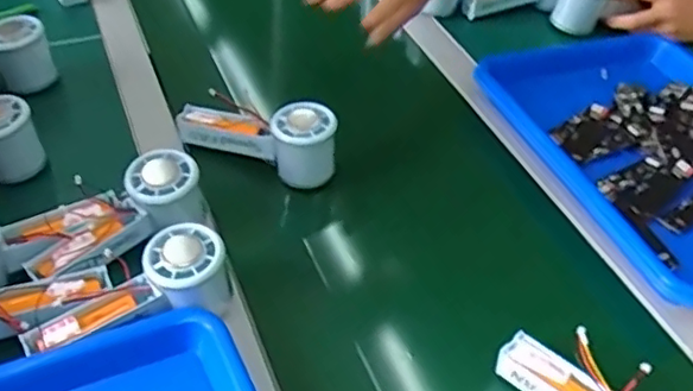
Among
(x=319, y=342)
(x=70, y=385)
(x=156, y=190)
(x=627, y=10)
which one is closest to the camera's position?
(x=70, y=385)

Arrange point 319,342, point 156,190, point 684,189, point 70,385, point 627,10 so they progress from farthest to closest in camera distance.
point 319,342 > point 627,10 > point 684,189 > point 156,190 > point 70,385

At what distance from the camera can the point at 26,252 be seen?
507 mm

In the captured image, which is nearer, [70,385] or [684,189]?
[70,385]

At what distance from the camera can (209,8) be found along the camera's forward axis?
1.56 meters

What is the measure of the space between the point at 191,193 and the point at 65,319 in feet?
0.45

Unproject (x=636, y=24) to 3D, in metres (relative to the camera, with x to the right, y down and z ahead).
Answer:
(0.347, -0.205, 0.872)

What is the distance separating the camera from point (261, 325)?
929mm

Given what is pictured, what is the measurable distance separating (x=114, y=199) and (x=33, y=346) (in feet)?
0.46

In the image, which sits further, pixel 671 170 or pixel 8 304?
pixel 671 170

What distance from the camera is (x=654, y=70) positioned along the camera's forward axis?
2.667 ft

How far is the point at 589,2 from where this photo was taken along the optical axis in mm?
865

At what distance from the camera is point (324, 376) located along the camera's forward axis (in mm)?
1012

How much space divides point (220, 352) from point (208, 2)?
3.939 ft

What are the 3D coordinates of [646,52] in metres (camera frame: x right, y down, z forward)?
(0.338, -0.161, 0.821)

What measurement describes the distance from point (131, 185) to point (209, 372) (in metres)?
0.16

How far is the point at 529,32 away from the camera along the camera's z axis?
36.69 inches

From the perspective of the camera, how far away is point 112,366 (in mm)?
468

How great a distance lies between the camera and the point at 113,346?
466 mm

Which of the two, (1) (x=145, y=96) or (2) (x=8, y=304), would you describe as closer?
(2) (x=8, y=304)

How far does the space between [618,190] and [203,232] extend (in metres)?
0.37

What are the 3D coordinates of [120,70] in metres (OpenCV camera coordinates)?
(-0.280, -0.154, 0.854)

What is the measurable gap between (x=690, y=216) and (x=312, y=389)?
0.58 meters
